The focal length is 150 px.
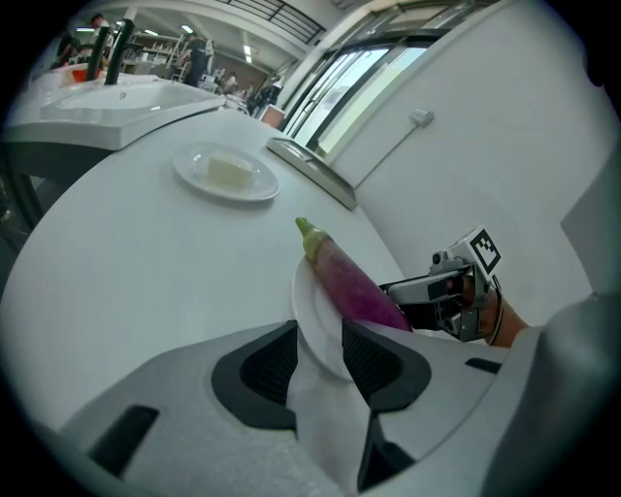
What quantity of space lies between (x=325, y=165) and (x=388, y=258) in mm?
406

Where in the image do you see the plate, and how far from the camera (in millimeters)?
(309, 309), 126 millimeters

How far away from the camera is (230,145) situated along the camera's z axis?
233 mm

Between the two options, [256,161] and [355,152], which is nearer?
[256,161]

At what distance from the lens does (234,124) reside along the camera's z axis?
32.6 cm

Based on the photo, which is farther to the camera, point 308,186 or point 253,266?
point 308,186

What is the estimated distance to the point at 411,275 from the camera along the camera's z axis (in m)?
0.45

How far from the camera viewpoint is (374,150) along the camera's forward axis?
0.64 m

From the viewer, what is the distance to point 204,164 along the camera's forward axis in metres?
0.15

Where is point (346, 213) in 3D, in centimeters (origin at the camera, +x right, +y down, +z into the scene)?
(8.6, -9.3, 37.6)

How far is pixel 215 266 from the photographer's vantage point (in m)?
0.10

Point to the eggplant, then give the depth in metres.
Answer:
(351, 284), 0.129 metres

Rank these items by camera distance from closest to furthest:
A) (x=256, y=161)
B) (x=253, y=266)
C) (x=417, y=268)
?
(x=253, y=266), (x=256, y=161), (x=417, y=268)

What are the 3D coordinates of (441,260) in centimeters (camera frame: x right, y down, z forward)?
(19.4, 1.9, 18.4)

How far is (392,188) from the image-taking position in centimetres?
55.9

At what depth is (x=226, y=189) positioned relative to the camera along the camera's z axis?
146mm

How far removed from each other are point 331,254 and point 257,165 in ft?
0.66

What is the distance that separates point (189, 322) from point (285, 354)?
0.07m

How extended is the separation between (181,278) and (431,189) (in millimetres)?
677
